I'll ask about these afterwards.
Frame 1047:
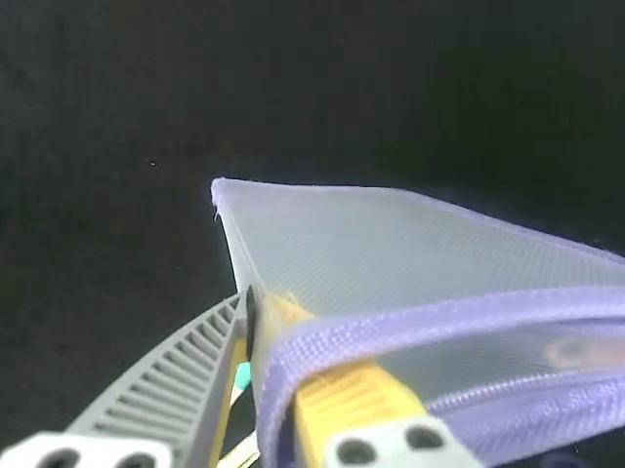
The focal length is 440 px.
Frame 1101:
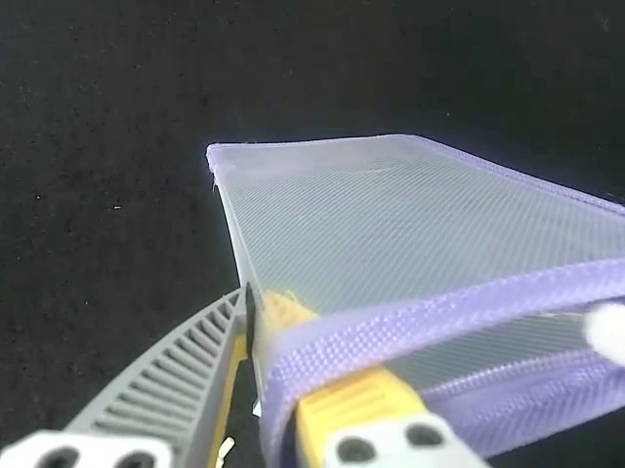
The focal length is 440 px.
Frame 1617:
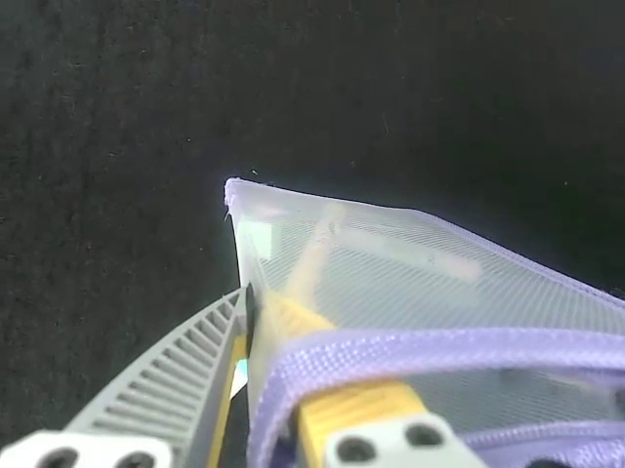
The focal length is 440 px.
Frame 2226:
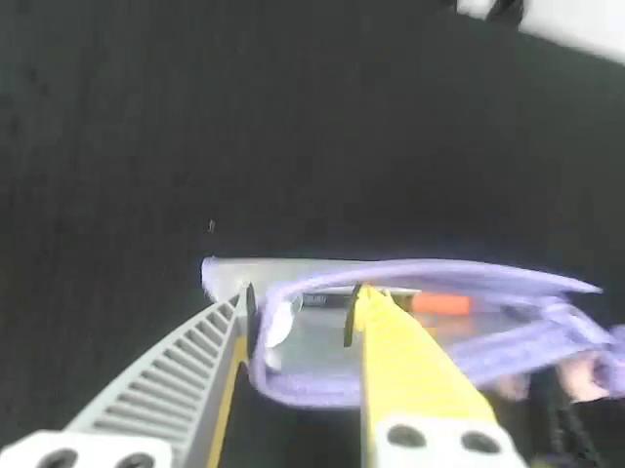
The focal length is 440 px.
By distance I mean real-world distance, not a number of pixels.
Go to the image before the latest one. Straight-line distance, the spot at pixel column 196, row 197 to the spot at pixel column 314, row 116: 0.092 meters.
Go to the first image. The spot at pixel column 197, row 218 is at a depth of 0.289 meters.
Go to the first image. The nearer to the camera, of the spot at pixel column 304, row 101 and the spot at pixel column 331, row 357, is the spot at pixel column 331, row 357.
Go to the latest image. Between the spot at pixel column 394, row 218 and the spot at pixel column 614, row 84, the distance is 0.277 meters.
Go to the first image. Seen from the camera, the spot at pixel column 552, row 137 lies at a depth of 0.311 meters.
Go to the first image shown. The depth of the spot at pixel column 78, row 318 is 0.281 meters.
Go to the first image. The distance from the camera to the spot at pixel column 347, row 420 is 0.083 meters.
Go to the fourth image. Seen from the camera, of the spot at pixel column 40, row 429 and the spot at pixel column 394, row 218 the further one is the spot at pixel column 394, row 218.
